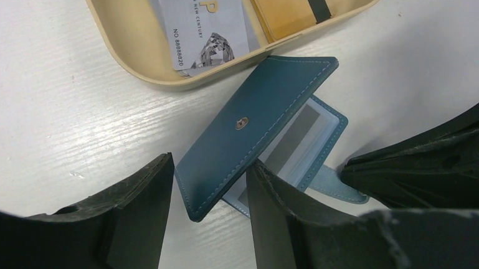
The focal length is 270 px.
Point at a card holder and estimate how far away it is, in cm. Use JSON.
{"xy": [279, 86], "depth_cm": 15.3}
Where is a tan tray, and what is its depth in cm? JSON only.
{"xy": [120, 7], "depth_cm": 18.9}
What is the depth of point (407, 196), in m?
0.169
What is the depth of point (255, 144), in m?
0.132
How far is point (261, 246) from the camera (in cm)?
9.4
